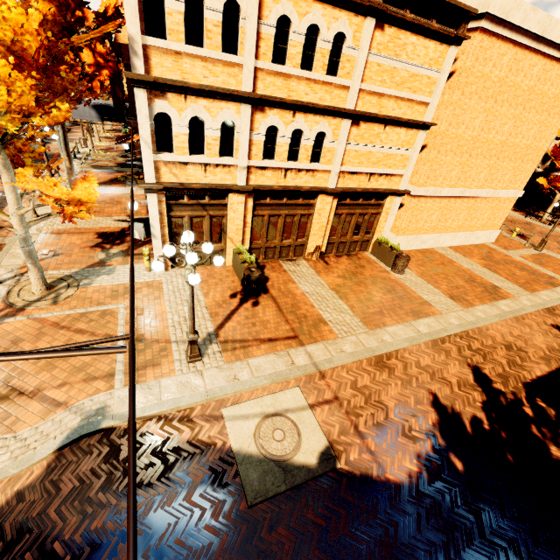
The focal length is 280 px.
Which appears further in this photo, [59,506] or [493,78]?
[493,78]

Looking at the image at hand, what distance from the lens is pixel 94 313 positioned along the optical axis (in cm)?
852

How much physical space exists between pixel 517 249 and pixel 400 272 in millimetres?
11523

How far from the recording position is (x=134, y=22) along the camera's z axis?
6836mm

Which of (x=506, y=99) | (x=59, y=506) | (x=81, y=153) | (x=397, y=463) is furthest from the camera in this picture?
(x=81, y=153)

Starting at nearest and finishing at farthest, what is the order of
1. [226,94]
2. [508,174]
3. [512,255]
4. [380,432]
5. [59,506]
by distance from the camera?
[59,506], [380,432], [226,94], [508,174], [512,255]

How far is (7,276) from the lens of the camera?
937 cm

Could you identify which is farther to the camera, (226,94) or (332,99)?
(332,99)

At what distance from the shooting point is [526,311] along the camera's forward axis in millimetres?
12109

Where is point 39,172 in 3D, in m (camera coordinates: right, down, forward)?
(-6.90, -3.08, 8.05)

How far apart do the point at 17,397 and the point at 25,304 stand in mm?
3385

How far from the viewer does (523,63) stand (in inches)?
483

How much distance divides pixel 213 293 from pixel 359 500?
7.22 meters

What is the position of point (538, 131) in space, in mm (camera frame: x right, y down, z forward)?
(13909, -7978, 15062)

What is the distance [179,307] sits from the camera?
9.24 m

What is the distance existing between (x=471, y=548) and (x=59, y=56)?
13703 millimetres

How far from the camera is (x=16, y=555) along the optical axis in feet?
14.0

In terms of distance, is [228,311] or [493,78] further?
[493,78]

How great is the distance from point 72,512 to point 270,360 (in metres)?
4.83

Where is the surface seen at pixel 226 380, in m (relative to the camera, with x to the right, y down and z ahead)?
(-1.38, 2.57, 7.18)

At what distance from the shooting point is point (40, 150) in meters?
8.09

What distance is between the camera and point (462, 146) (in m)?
13.5

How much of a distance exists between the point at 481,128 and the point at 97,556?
1922cm
